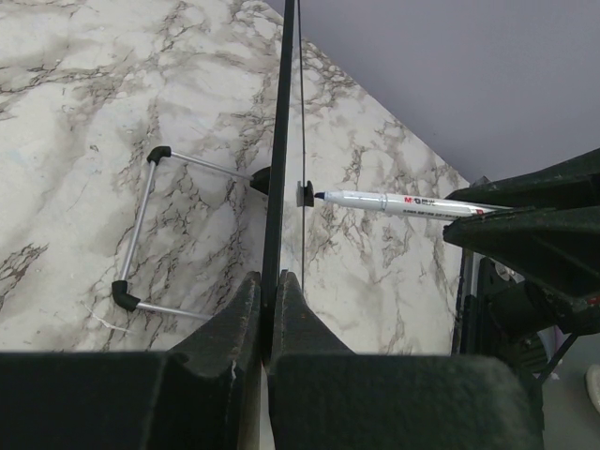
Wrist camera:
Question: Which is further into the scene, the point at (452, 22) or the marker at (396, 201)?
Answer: The point at (452, 22)

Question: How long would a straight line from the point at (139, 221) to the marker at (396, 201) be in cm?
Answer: 22.2 centimetres

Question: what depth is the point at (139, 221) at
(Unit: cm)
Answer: 32.8 centimetres

